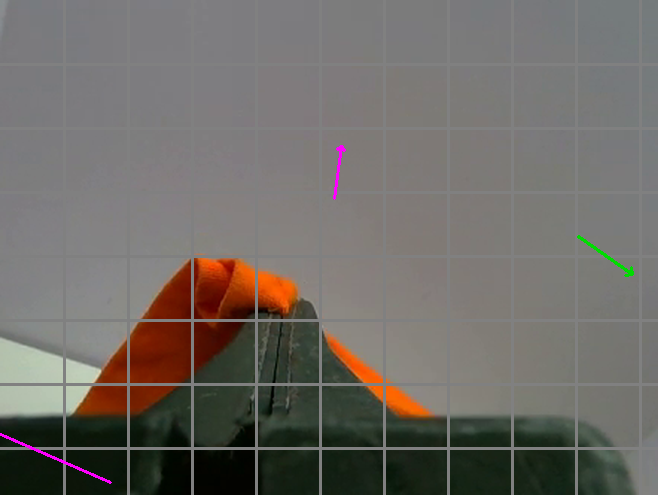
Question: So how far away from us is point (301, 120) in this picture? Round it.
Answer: 71 cm.

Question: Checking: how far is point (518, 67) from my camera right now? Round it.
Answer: 68 cm.

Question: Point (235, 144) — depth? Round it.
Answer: 72 cm.

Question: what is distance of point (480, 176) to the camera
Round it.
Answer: 76 cm.

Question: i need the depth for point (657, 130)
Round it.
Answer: 74 cm.

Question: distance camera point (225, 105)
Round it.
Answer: 69 cm.

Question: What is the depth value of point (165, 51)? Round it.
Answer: 65 cm.

